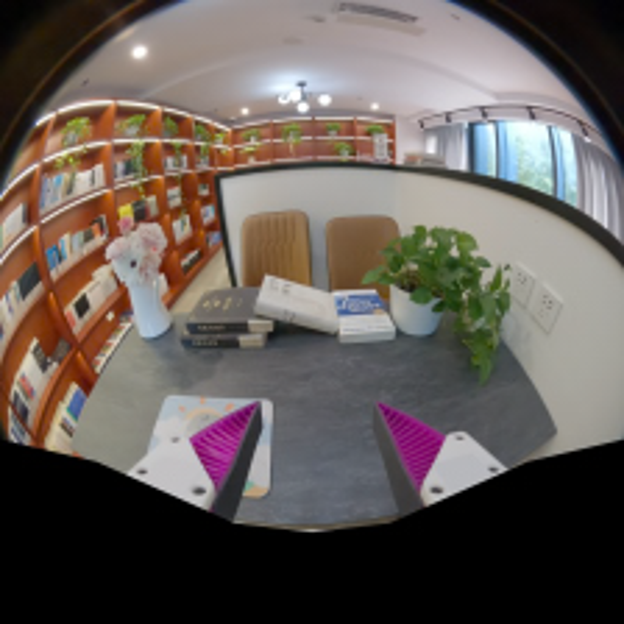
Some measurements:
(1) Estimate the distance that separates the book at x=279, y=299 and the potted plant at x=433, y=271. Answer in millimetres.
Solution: 360mm.
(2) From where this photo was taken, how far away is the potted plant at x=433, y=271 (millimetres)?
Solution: 410mm.
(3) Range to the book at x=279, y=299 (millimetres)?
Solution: 597mm.
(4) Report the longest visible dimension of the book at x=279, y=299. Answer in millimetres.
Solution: 204mm.
